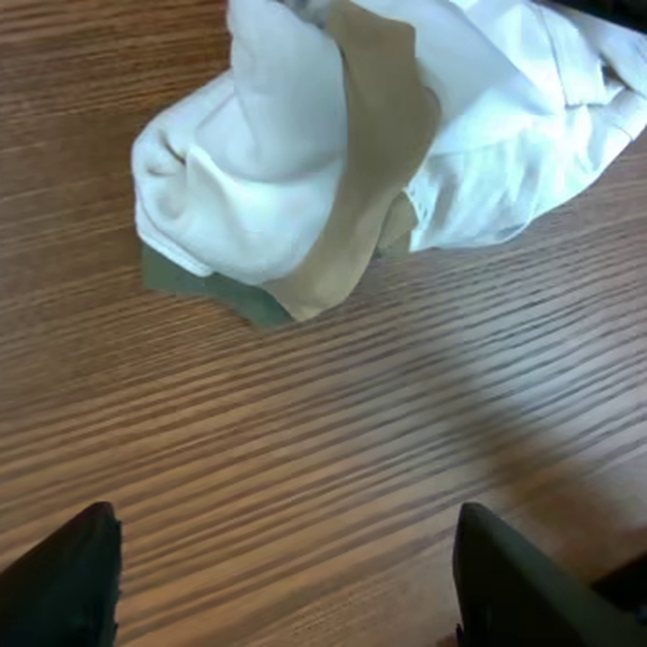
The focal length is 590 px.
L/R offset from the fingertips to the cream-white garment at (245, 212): Left by 1.4 centimetres
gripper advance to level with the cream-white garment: 10.2 centimetres
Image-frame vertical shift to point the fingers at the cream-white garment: Up
